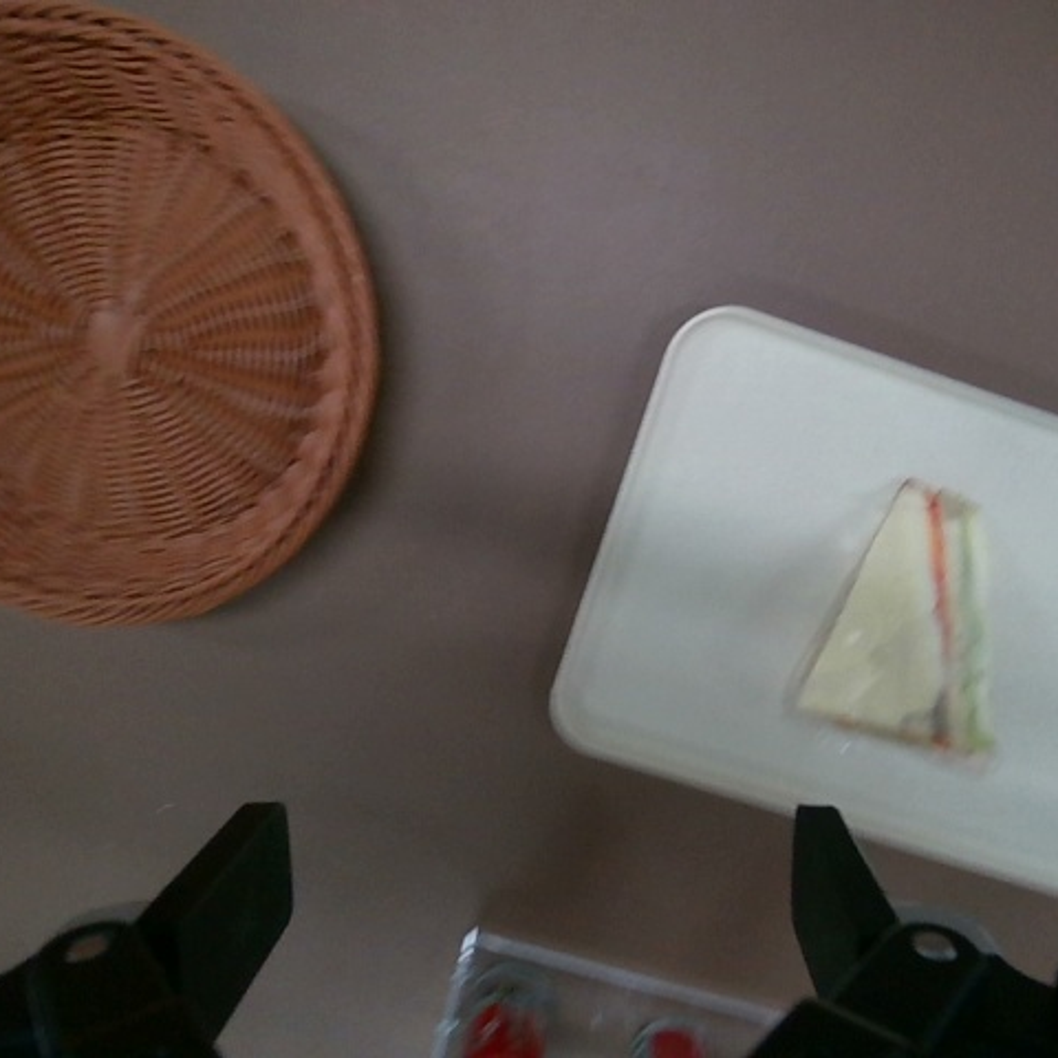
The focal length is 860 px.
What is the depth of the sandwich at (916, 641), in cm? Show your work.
Real span ≈ 14.6 cm
Edges: (889, 739), (958, 497)
Span in pixels = √((958 - 889)² + (739 - 497)²) = 252 px
Distance = focal length × real span / span in pixels = 860 × 14.6 / 252 = 49.8 cm
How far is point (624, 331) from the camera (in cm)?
46.0
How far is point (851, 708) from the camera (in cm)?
49.8
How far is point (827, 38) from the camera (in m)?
0.430
